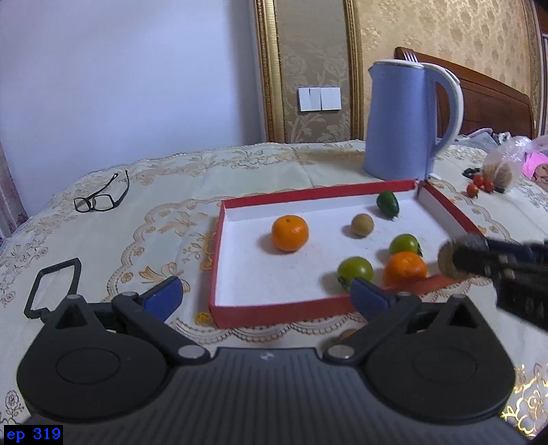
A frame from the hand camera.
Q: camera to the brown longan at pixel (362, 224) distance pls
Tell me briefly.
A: Close to 300 mm.
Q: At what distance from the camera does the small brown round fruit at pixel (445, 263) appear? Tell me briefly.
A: Somewhere near 159 mm.
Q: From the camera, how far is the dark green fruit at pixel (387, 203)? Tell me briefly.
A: 331 mm from the camera.
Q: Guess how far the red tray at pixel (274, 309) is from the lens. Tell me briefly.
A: It's about 199 mm away.
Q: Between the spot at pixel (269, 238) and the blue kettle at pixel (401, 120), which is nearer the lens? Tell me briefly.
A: That would be the spot at pixel (269, 238).
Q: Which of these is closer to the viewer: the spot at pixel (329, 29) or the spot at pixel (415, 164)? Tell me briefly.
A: Pretty sure it's the spot at pixel (415, 164).
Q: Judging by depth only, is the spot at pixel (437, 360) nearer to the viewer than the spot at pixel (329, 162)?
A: Yes.
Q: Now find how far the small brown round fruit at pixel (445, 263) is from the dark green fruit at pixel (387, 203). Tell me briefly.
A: Approximately 183 mm.
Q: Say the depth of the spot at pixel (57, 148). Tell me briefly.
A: The spot at pixel (57, 148) sits about 801 mm away.
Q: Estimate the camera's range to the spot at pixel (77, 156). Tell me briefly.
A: Estimated at 847 mm.
